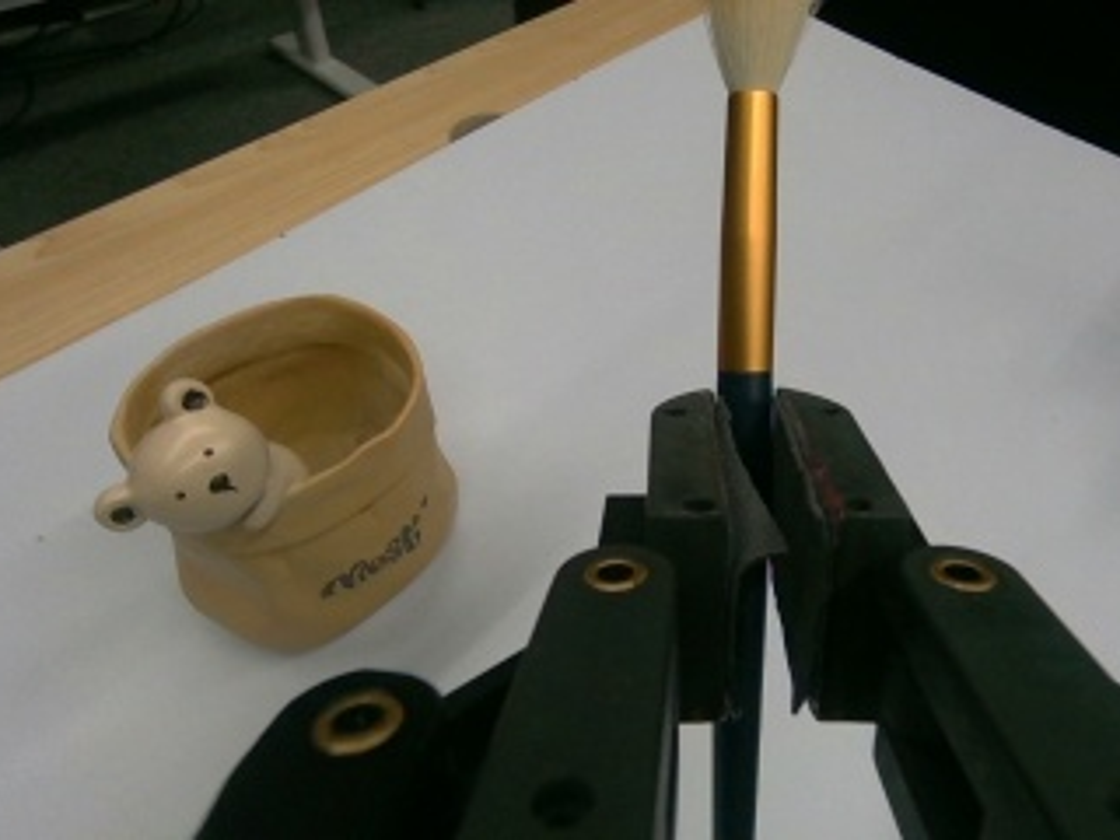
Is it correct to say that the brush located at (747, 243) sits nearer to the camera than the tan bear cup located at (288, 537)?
yes
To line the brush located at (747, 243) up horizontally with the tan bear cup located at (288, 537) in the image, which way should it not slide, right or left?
right
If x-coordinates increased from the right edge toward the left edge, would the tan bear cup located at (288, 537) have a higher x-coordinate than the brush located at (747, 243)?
yes
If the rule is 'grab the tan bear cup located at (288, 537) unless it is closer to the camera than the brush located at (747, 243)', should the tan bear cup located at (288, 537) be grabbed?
yes
